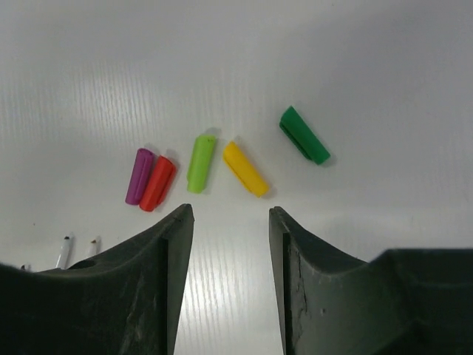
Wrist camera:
<question>Which way should the end effector shift to line up with the magenta cap at pixel (145, 158), left or right?</question>
<answer>left</answer>
<question>Lateral shift needed to align the end effector with the white pen at pixel (64, 257) in inches?</question>
<answer>left: 5.6</answer>
<question>how far till the fingertips are even with the green cap at pixel (293, 125)
Answer in inches. Just the number.</question>
<answer>2.5</answer>
<question>left or right for the green cap at pixel (293, 125)</question>
<answer>right</answer>
<question>What is the projected distance from the fingertips to the magenta cap at pixel (145, 158) along the approach direction in inches? Just the number.</question>
<answer>2.4</answer>
<question>Guess how far the yellow-capped pen at pixel (235, 159) is from the lens. Answer in inches. Just the number.</question>
<answer>7.8</answer>
